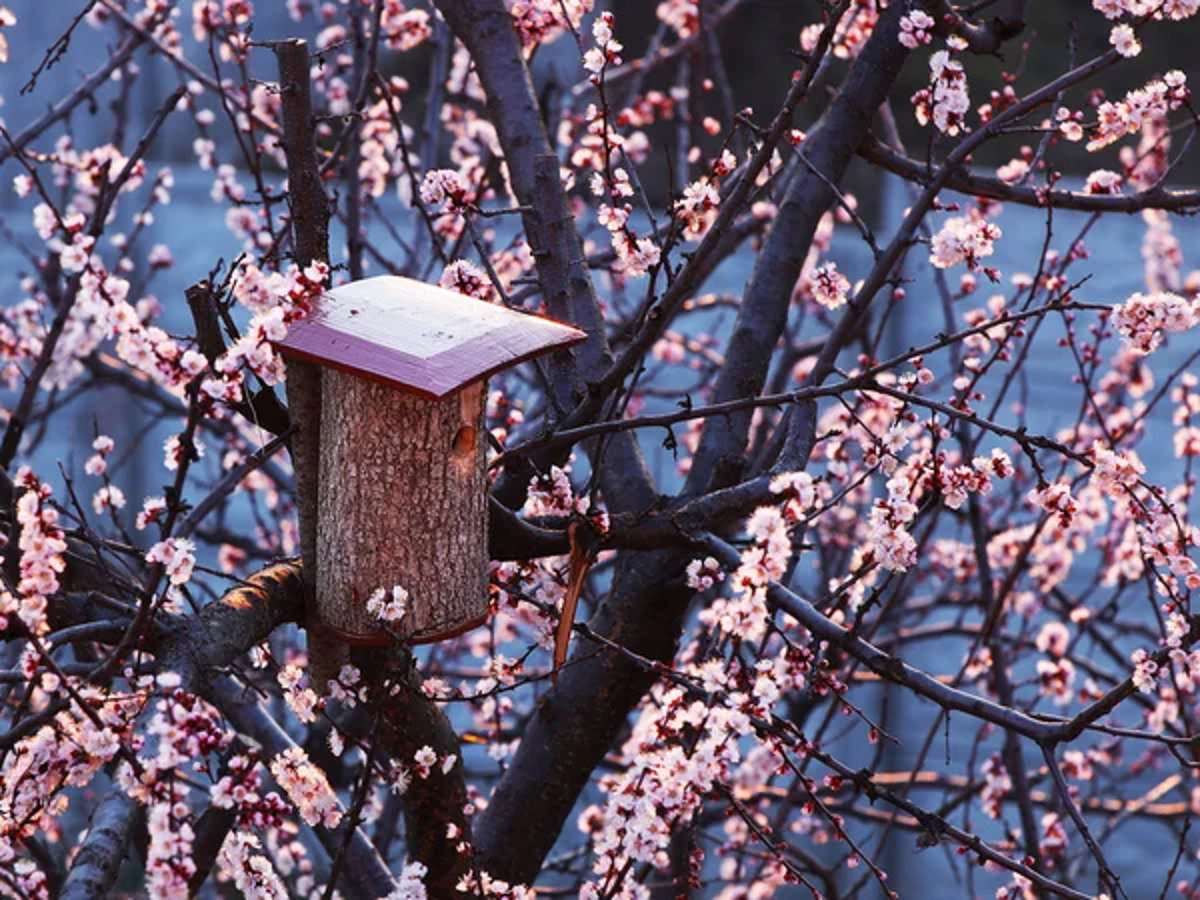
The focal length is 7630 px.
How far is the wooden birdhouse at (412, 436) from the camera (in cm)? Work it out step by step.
Opposite edges: (426, 282), (426, 643)
Actual size: about 29.1 cm
Apparent size = 643 - 282 = 361 px
Depth = focal length * actual size / apparent size = 7630 * 29.1 / 361 = 615.0 cm
